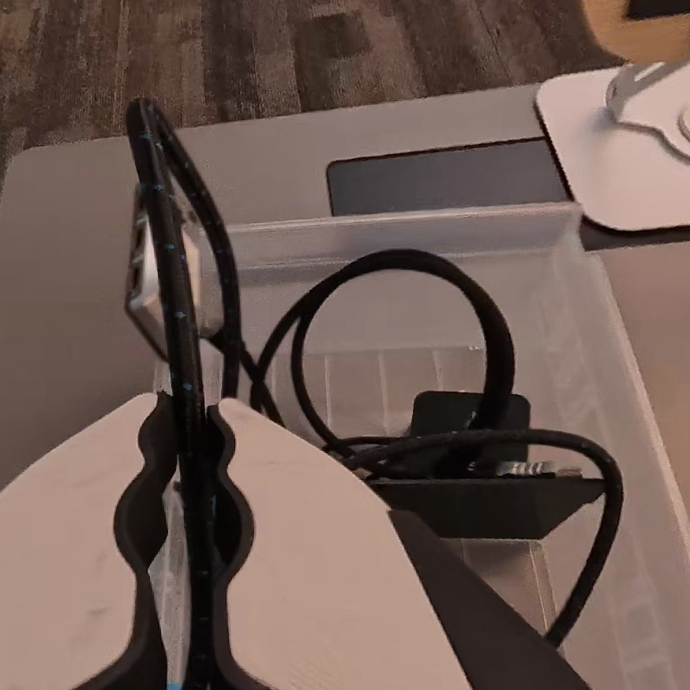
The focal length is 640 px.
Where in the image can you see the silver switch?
(140, 296)

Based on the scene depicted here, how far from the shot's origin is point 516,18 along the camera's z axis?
1.984 m

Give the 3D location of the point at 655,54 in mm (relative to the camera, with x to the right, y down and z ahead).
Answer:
(149, -142, 404)

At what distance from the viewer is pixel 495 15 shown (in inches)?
78.52

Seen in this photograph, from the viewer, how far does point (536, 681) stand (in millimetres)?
72

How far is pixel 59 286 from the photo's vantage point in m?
0.457

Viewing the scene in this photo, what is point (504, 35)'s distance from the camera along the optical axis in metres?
1.943

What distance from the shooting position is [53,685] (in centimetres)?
5.9

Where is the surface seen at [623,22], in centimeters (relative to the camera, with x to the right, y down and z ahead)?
(12.9, -15.5, 39.4)

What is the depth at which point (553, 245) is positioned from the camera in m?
0.385

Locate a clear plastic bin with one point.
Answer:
(664,575)

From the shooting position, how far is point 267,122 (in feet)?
1.878

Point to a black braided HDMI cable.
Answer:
(186, 339)
